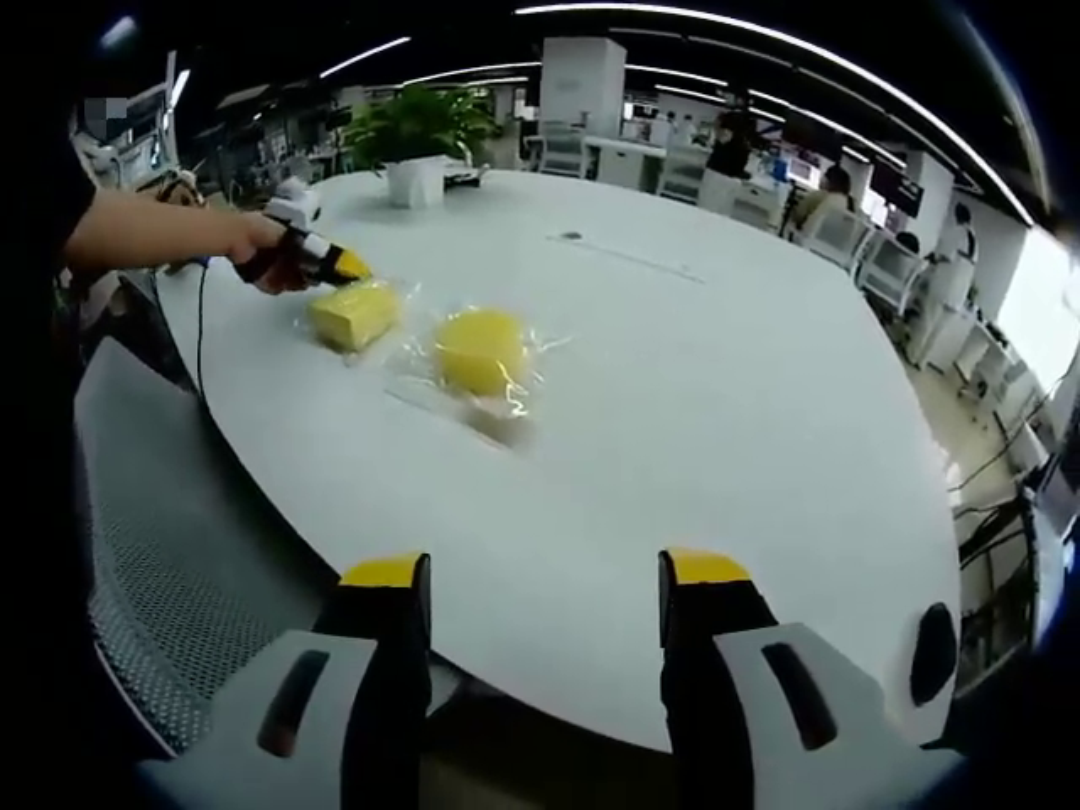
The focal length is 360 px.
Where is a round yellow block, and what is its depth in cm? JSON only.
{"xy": [478, 345], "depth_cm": 29.2}
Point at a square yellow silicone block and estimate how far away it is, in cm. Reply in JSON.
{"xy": [350, 316], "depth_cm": 31.8}
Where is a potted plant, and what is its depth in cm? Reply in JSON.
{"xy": [407, 134], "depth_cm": 58.8}
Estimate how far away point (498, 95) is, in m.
3.967
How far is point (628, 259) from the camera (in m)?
0.537
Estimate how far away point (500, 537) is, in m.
0.217
